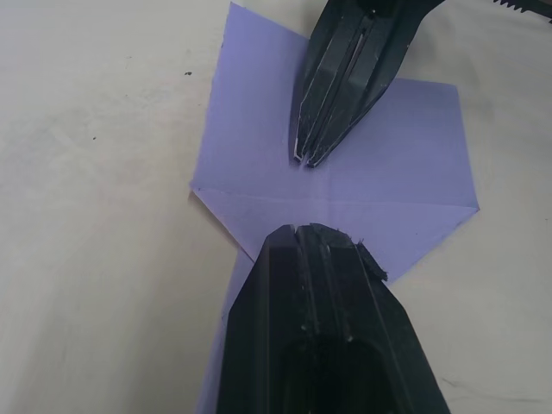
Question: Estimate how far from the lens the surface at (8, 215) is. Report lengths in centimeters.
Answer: about 9.4 cm

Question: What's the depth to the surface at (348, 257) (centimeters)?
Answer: about 7.2 cm

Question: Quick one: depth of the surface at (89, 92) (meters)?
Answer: about 0.119 m

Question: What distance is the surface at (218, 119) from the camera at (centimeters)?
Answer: about 11.8 cm

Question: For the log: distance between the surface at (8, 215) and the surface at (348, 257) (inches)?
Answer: about 3.7 in

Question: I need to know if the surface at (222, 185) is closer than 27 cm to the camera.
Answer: yes

